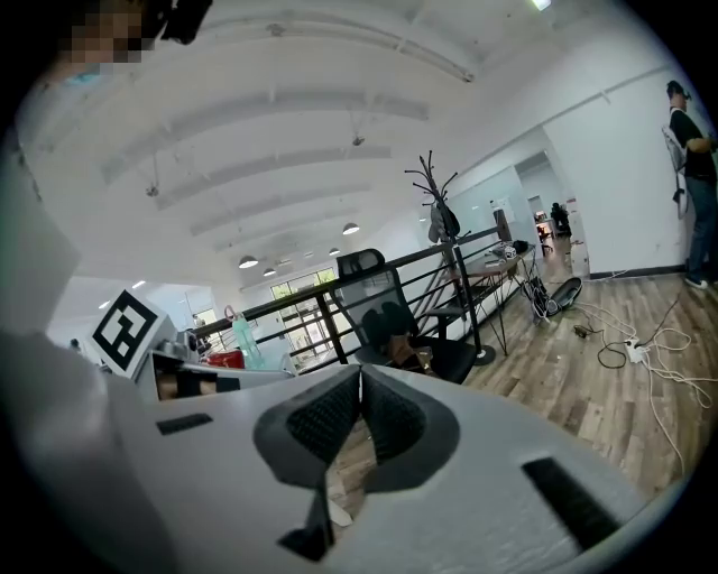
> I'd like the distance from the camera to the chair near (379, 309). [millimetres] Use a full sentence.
The chair near (379, 309) is at a depth of 1054 mm.
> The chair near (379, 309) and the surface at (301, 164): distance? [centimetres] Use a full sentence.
The chair near (379, 309) and the surface at (301, 164) are 371.7 cm apart.
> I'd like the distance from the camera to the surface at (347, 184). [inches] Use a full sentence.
The range from the camera to the surface at (347, 184) is 170.9 in.
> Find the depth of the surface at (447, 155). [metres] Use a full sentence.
The camera sees the surface at (447, 155) at a depth of 2.548 m.
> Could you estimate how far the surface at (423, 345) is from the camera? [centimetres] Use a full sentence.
The estimated depth of the surface at (423, 345) from the camera is 98.3 cm.
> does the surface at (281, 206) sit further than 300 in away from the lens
No
